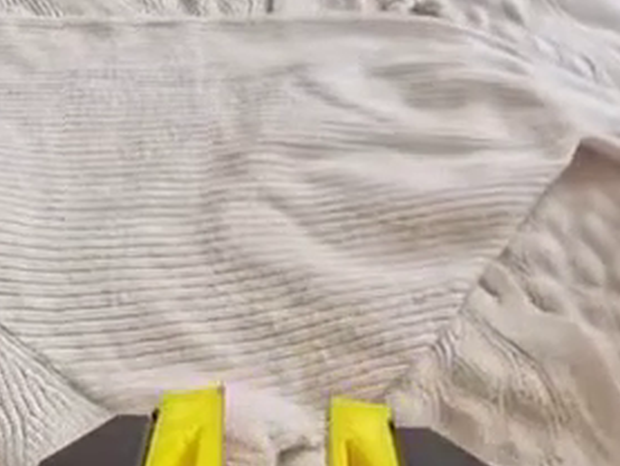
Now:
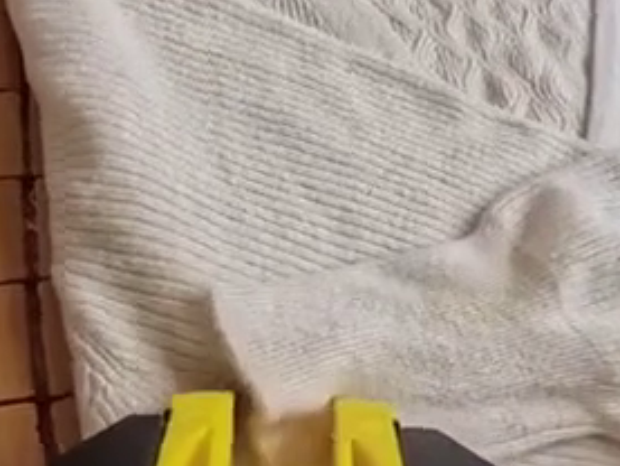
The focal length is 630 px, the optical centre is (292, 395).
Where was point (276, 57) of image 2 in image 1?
[13, 43]
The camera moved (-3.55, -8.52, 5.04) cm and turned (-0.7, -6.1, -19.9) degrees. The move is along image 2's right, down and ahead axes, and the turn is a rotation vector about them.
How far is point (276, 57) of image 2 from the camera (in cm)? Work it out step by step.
In image 1: (13, 43)
Lens distortion: too large to triangulate
Depth by eye ≈ 21.1 cm
